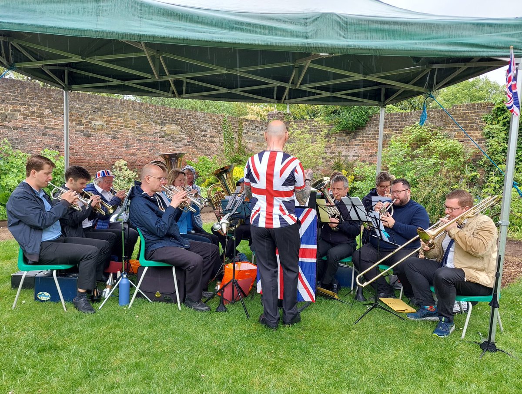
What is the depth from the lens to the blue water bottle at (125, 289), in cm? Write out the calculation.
Opposite edges: (124, 273), (123, 306)
Physical size across the line of sight ~ 35.6 cm
Apparent size = sqrt((124 - 123)**2 + (306 - 273)**2) = 33 px
Focal length ~ 360 px
Depth = focal length * physical size / apparent size = 360 * 35.6 / 33 = 388.4 cm
